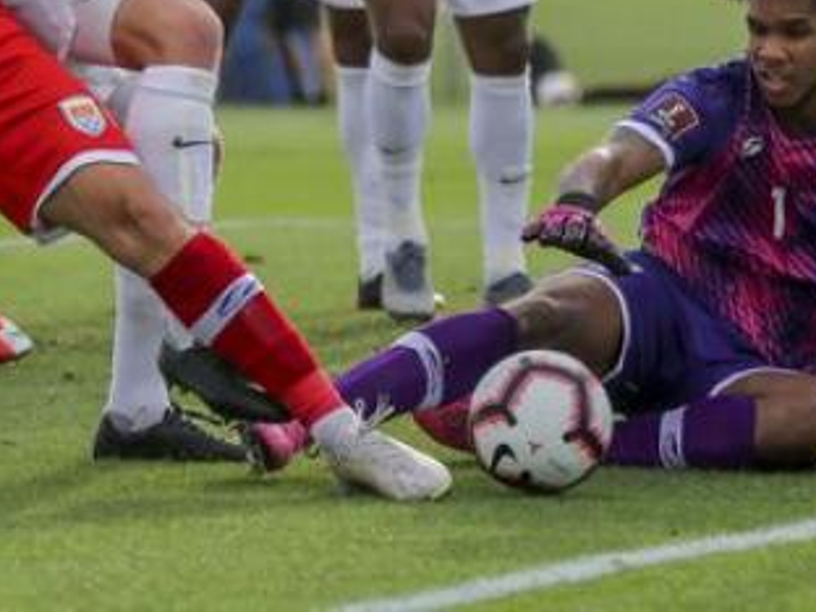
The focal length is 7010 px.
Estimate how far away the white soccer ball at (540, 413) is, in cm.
1398.4
